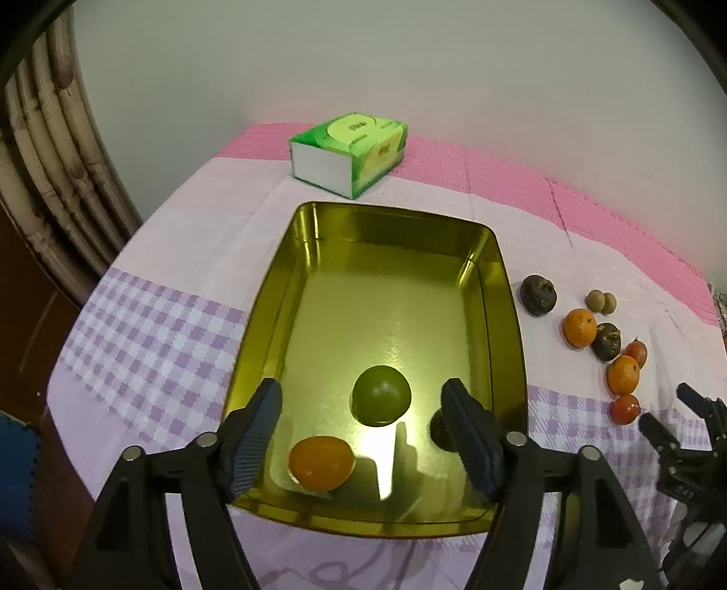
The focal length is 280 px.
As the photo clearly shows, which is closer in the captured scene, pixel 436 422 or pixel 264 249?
pixel 436 422

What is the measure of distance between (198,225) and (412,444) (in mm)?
319

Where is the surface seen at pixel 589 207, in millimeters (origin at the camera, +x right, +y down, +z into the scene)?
(406, -165, 371)

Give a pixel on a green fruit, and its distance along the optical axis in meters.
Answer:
(381, 395), 0.160 meters

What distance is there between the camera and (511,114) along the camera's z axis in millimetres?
341

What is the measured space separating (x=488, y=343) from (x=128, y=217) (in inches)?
46.70

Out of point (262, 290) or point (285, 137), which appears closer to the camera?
point (262, 290)

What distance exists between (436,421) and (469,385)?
39 millimetres

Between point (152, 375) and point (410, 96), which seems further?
point (410, 96)

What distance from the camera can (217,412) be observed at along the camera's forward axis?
17.5cm

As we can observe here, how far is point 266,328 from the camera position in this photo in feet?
0.628

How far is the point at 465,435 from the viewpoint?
80 mm

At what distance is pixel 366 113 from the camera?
1.380 feet

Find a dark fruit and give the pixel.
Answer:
[440, 429]

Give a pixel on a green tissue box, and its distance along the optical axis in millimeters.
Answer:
(348, 154), 274 millimeters

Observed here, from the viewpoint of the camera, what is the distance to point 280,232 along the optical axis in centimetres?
28.2

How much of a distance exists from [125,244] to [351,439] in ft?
3.741

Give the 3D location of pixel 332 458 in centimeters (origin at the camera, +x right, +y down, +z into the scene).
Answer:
(-1.7, 9.1, 13.9)

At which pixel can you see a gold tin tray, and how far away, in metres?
(497, 282), 0.212 metres

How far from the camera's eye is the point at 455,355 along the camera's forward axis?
211 mm

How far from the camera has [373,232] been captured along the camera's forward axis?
0.258m
